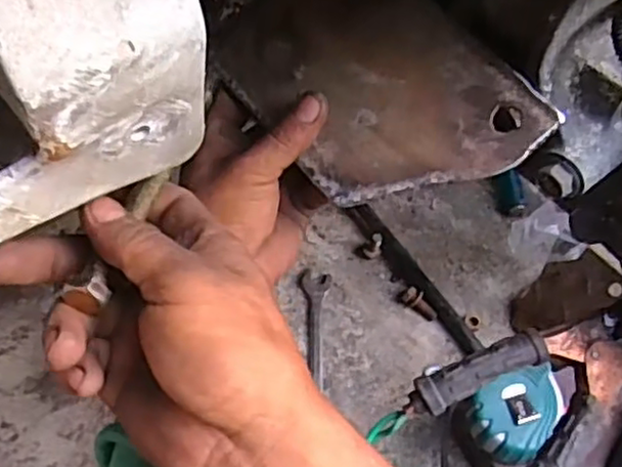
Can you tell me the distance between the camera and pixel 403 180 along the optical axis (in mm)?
373

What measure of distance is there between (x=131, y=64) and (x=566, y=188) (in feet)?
0.792

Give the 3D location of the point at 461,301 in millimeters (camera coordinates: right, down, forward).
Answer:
(177, 80, 825)

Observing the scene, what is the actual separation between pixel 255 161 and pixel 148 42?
0.579ft

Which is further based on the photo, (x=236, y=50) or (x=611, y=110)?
(x=236, y=50)

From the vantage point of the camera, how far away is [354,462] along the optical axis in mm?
257

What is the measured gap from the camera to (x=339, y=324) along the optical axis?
2.595 ft

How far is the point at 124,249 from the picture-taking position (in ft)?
0.898

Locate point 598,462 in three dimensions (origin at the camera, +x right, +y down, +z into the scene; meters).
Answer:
(0.275, 0.218, 0.669)

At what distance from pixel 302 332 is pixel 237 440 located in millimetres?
534

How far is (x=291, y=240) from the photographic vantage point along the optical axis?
0.417m

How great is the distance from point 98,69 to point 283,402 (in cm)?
13.0

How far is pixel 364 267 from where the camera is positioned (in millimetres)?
844

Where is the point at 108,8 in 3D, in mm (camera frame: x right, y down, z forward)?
(-57, -64, 200)

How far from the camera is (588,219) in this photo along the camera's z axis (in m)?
0.425

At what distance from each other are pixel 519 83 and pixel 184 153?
18.9 cm

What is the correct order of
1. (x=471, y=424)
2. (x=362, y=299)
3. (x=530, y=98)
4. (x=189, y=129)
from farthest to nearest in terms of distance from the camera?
(x=362, y=299) → (x=471, y=424) → (x=530, y=98) → (x=189, y=129)

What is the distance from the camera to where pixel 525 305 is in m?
0.793

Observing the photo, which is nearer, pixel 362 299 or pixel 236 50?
pixel 236 50

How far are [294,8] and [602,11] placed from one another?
0.570ft

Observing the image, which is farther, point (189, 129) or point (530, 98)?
point (530, 98)

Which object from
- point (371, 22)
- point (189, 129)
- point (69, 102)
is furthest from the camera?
point (371, 22)

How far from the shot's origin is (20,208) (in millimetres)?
235
